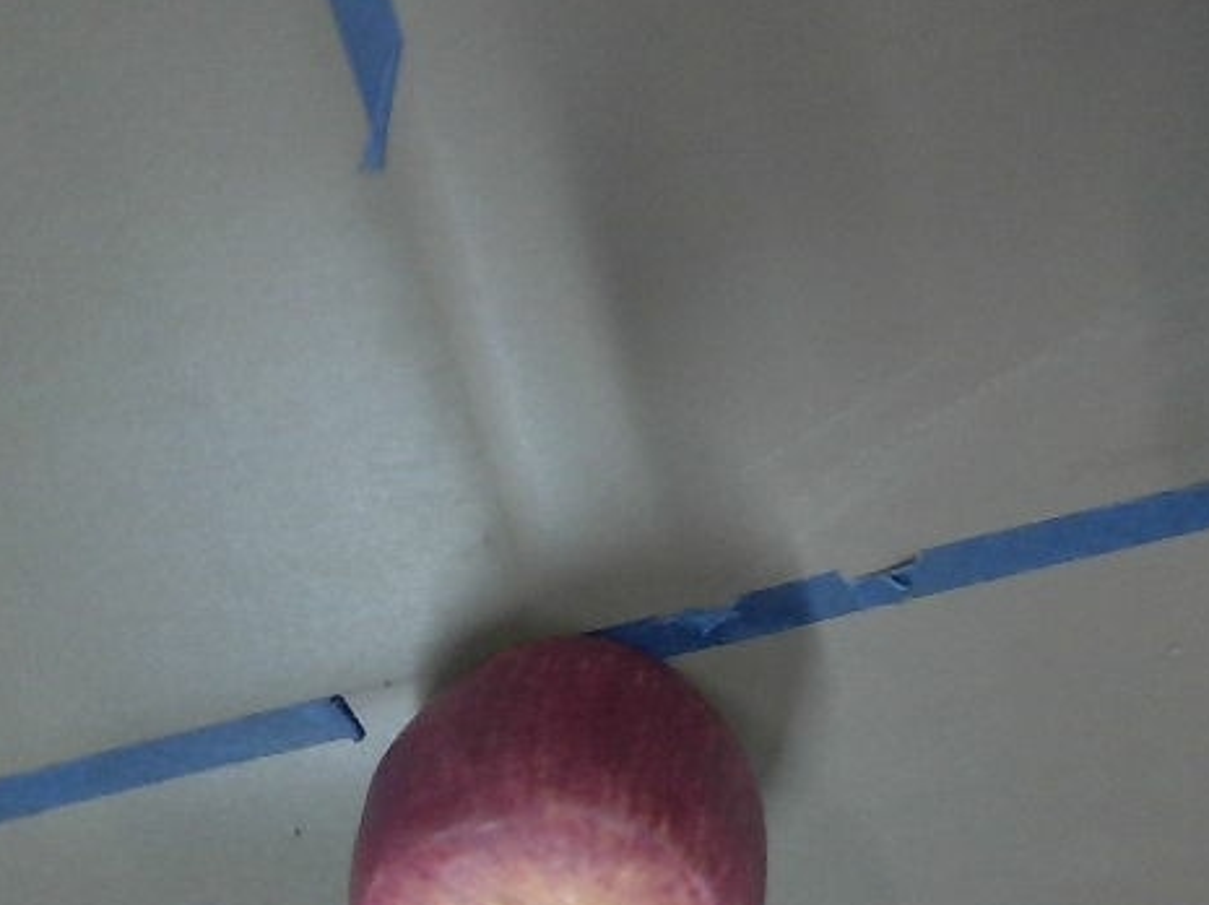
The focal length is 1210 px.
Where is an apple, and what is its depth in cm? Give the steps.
Location: (557, 859)
Edges: (354, 881), (763, 881)
Apparent span = 763 - 354 = 409 px
Physical span ≈ 6.6 cm
Depth = focal length × physical span / apparent span = 1210 × 6.6 / 409 = 19.5 cm
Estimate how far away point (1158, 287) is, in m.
0.21
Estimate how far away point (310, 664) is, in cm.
24.1
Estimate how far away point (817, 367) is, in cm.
21.6
